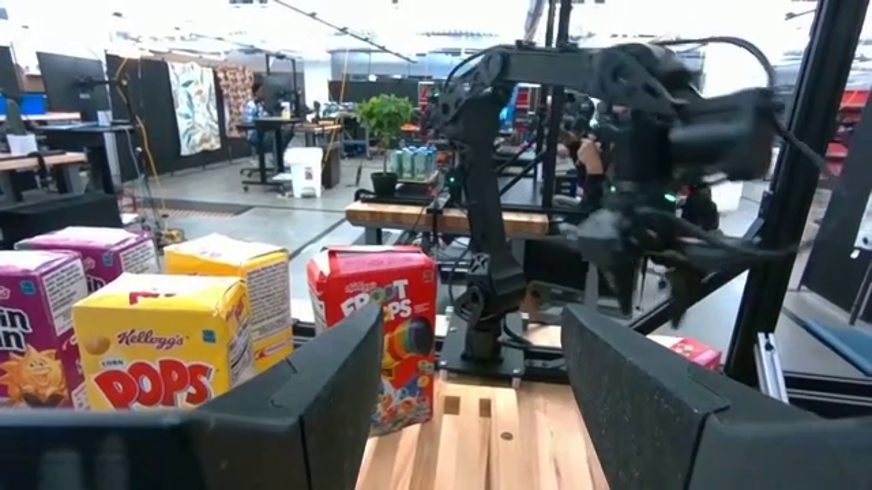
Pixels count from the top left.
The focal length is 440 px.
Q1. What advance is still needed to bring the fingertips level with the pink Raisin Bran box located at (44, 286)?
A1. 0.135 m

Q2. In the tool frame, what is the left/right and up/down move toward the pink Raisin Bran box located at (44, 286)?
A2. Left: 0.241 m / down: 0.052 m

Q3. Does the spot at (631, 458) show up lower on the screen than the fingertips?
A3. Yes

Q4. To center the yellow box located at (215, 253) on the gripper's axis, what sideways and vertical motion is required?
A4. Left: 0.154 m / down: 0.044 m

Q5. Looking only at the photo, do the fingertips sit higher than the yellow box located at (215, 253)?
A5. No

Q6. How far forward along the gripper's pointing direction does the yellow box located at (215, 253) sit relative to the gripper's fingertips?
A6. 0.167 m

